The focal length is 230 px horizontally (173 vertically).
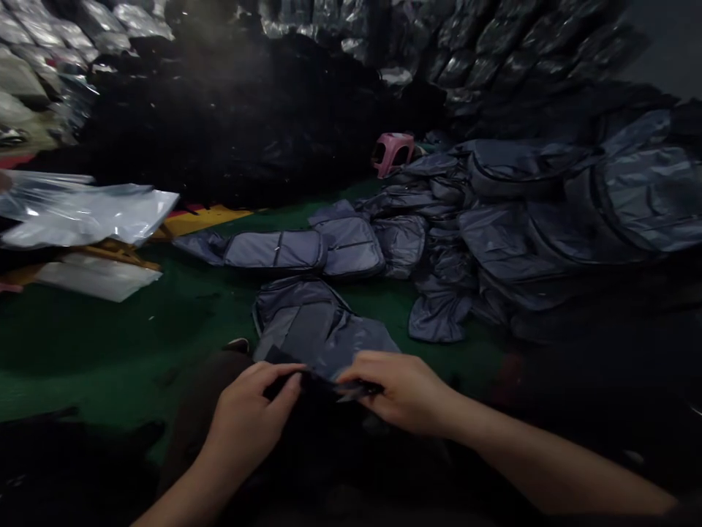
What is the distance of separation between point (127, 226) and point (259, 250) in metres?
0.517

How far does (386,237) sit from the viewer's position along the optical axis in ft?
4.303

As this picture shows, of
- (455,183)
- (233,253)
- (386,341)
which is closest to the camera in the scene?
(386,341)

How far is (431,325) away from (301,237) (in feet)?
2.782

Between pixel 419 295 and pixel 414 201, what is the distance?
67.5 cm

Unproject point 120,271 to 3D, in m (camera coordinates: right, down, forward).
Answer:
(-1.088, 0.050, 1.010)

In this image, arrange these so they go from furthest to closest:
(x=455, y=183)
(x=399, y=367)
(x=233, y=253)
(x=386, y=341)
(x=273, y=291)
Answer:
(x=455, y=183), (x=233, y=253), (x=273, y=291), (x=386, y=341), (x=399, y=367)

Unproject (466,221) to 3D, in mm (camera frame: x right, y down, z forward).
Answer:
(525, -257, 1109)

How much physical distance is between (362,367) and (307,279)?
2.793 feet

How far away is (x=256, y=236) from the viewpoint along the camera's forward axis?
120.2 centimetres

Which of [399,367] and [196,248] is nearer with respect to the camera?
[399,367]

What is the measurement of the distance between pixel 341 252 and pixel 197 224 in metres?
1.036

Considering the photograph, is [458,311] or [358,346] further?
[458,311]

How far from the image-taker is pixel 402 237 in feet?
4.100

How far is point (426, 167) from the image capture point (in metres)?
1.461

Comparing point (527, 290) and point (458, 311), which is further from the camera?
point (458, 311)

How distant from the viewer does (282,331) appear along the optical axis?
0.756 meters

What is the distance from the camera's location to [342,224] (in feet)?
4.273

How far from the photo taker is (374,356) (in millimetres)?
248

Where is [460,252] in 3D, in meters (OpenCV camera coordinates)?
(0.558, -0.073, 1.229)

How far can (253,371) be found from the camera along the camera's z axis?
24.0 centimetres

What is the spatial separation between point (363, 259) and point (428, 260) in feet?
1.291

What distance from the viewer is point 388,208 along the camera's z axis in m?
1.561
